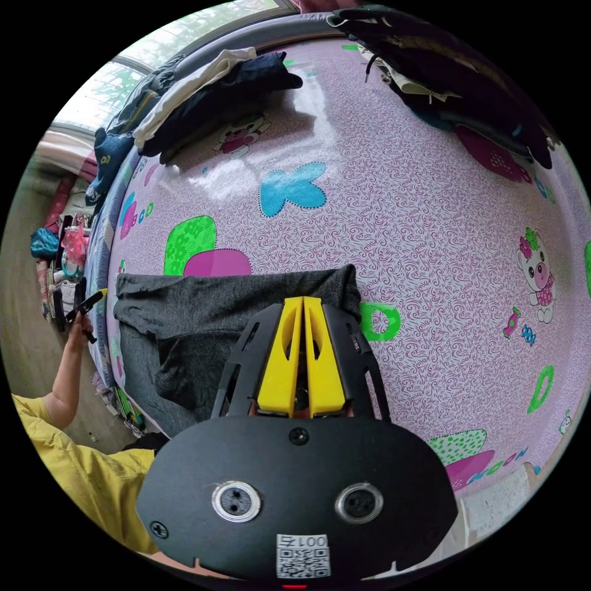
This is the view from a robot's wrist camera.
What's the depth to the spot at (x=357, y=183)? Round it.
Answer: The spot at (x=357, y=183) is at a depth of 6 inches.
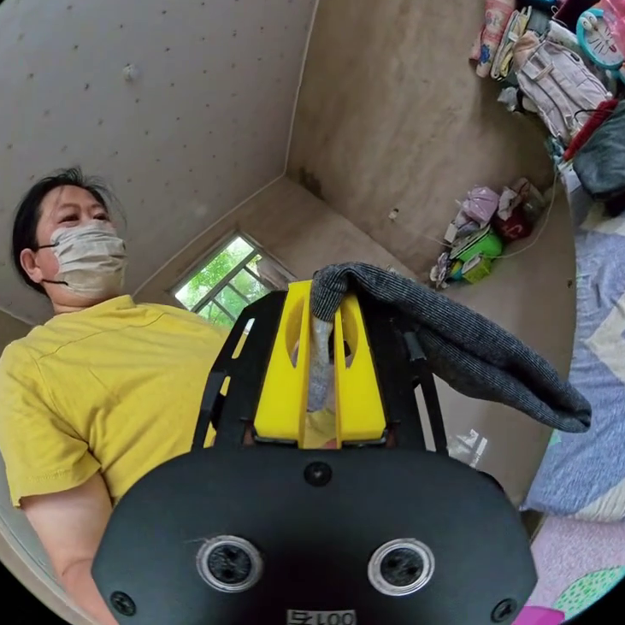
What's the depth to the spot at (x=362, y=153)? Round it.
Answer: The spot at (x=362, y=153) is at a depth of 82 inches.
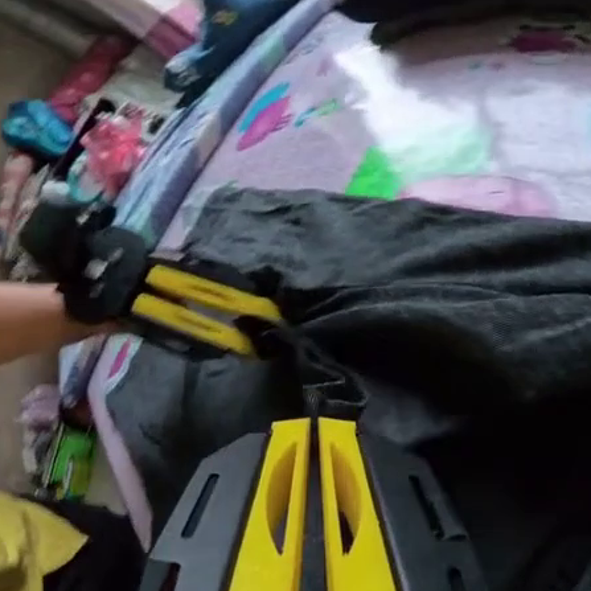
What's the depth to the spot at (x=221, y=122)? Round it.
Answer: The spot at (x=221, y=122) is at a depth of 29 inches.
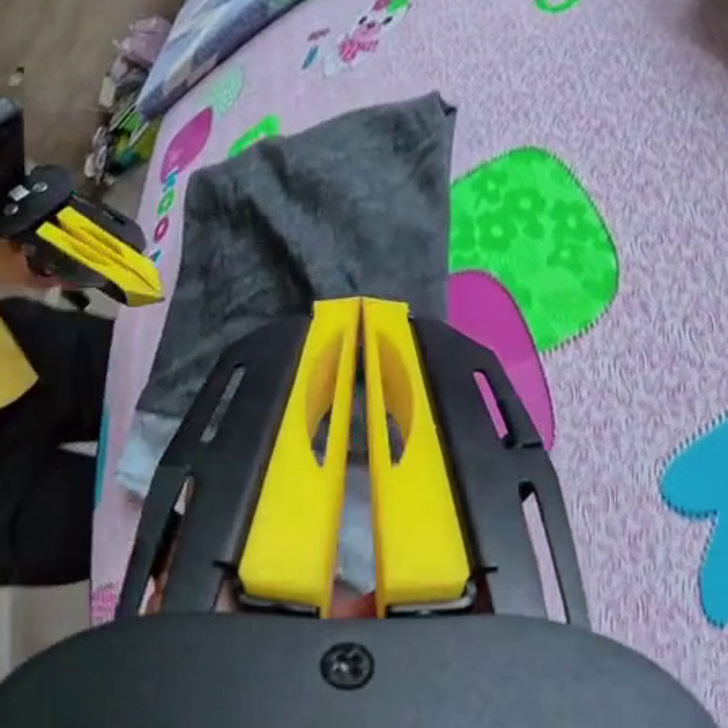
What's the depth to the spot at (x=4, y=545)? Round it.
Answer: The spot at (x=4, y=545) is at a depth of 15 inches.
